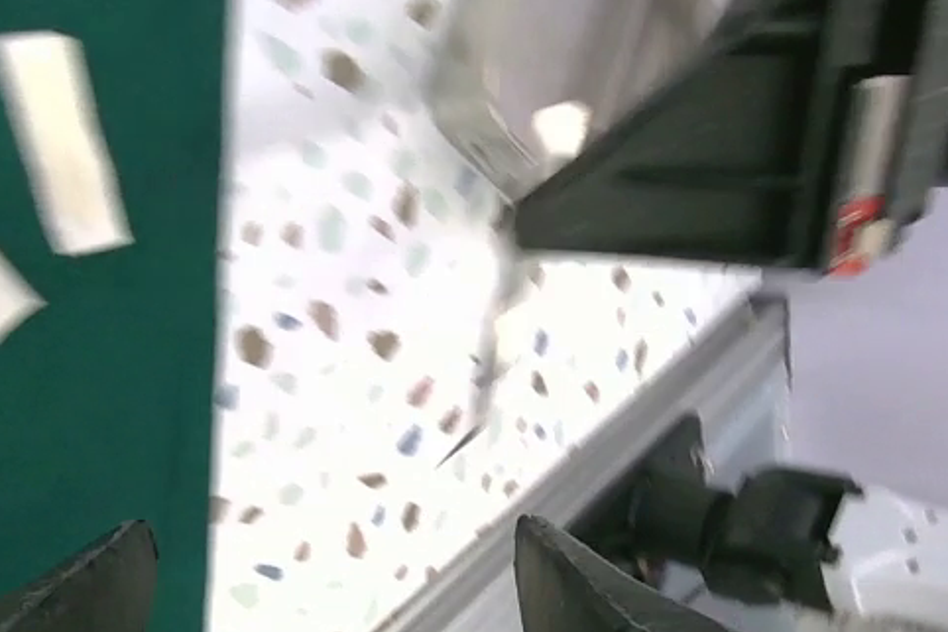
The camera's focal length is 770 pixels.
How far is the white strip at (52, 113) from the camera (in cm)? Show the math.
Real size ≈ 7.2 cm
Opposite edges: (30, 34), (92, 251)
Size in the image = √((92 - 30)² + (251 - 34)²) = 226 px
Depth = focal length × real size / size in the image = 770 × 7.2 / 226 = 24.5 cm
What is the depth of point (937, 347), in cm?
65.7
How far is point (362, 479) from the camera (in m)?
0.39
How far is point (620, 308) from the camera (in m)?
0.53
